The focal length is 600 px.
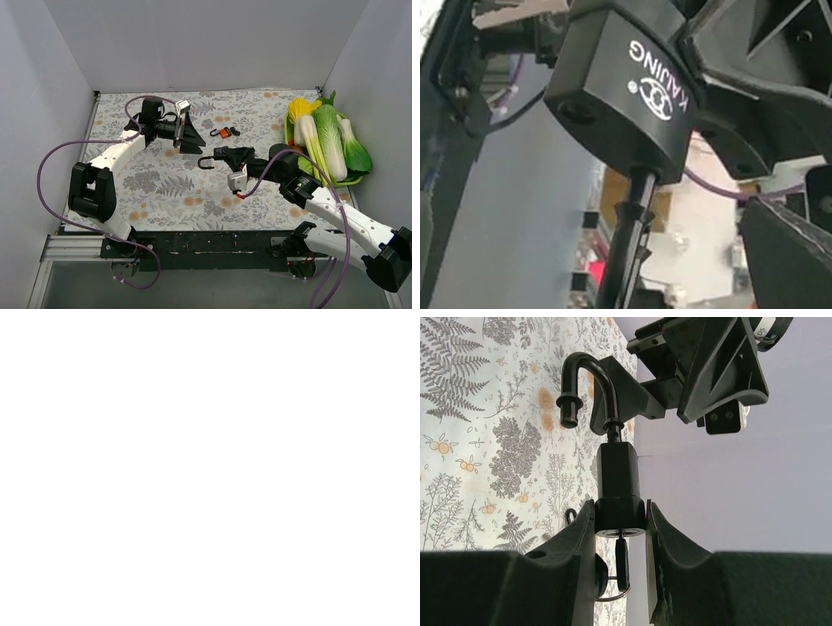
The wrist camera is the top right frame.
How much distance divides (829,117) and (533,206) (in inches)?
21.97

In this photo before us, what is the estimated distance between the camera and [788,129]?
0.279 meters

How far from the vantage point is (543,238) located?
2.621ft

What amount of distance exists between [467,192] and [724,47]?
1.423 ft

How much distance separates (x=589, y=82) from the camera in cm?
16.4

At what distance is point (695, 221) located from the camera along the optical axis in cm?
265.9

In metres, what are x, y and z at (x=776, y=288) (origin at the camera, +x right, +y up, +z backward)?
(0.031, -0.028, -0.126)

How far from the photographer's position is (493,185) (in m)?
0.642

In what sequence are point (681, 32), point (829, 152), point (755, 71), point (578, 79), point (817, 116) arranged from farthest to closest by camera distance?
1. point (829, 152)
2. point (817, 116)
3. point (755, 71)
4. point (681, 32)
5. point (578, 79)

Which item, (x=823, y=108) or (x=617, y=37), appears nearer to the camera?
(x=617, y=37)

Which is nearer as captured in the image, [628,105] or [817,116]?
[628,105]

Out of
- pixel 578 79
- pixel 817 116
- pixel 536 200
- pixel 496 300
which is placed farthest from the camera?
pixel 536 200

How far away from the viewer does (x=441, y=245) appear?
0.533 meters

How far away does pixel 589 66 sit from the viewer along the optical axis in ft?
0.548

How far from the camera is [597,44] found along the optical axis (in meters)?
0.170

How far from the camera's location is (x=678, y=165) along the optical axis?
0.187 meters

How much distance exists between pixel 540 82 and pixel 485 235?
0.774ft

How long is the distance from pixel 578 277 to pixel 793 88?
0.745 metres

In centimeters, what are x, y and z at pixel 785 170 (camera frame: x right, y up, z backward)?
(8.4, -0.8, -31.7)

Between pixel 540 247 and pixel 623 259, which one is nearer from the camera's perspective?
pixel 623 259

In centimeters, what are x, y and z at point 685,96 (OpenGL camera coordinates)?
(1.9, 1.9, -19.5)

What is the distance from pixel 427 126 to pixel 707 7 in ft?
1.200

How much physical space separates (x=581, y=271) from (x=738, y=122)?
730 millimetres
